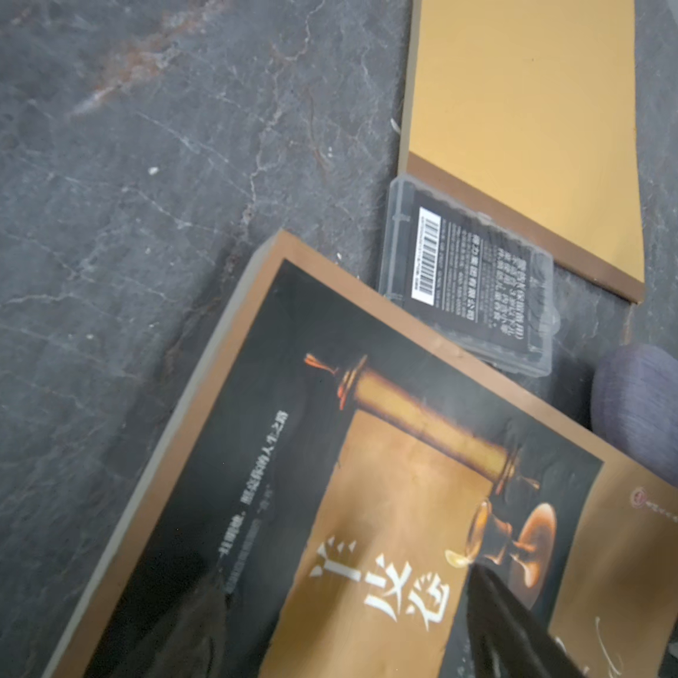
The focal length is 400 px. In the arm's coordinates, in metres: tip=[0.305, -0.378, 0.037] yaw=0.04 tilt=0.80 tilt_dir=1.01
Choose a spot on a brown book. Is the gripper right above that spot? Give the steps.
Brown book: at (359, 465)
Where the gripper would land: (321, 563)
Offset right in the image ≈ 0.010 m
Offset up in the image ≈ 0.024 m
Image right, in the arm's axes = (cos(yaw), sin(yaw)) = (cos(0.04), sin(0.04)) = (0.999, 0.040)
Image up, in the arm's axes = (-sin(yaw), cos(yaw)) = (-0.040, 0.999)
Move = offset right * image right + offset up * image up = 0.010 * (0.999, 0.040) + 0.024 * (-0.040, 0.999) = (0.009, 0.024) m
Target = tip + move = (0.305, -0.378) + (0.009, 0.024) = (0.314, -0.354) m
Distance to move = sqrt(0.009^2 + 0.024^2) = 0.026 m
Lined up (within 0.02 m)? 0.026 >= 0.02, so no
